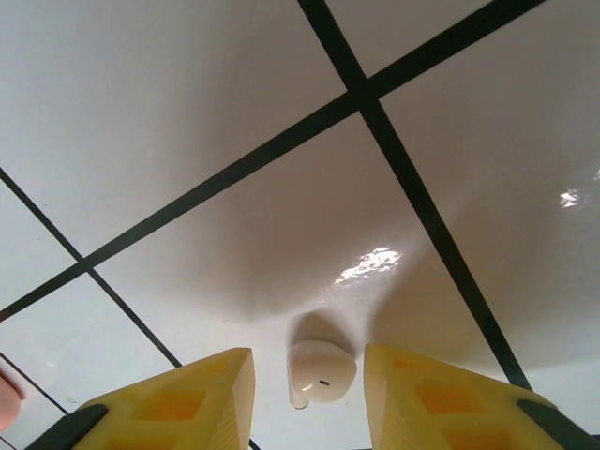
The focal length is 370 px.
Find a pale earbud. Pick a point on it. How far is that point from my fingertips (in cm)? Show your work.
Where the fingertips would meet: at (307, 365), depth ≈ 9.3 cm
Pale earbud: at (322, 369), depth ≈ 9.3 cm
Forward = object depth - fingertip depth = 9.3 - 9.3 = 0.0 cm
Right of the fingertips ≈ 0.4 cm
Down from the fingertips ≈ 0.1 cm
Straight-line distance = √(forward² + right² + down²) = √(0.0² + 0.4² + 0.1²) = 0.4 cm
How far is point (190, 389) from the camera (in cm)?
7.0
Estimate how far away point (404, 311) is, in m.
0.088
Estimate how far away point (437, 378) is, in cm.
7.1
